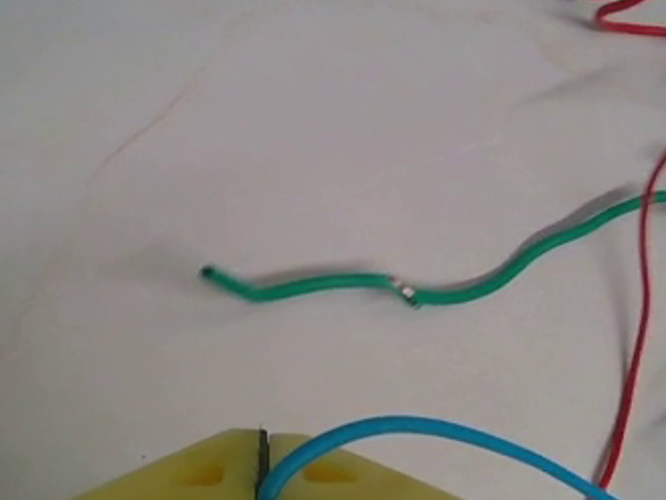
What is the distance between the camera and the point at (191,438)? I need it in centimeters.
14.8 cm
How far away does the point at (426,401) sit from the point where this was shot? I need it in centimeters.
17.2 cm
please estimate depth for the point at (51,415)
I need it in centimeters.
13.8 cm
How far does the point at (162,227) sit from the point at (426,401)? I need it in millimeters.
65 mm
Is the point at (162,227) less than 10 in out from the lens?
Yes
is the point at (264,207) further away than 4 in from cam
Yes
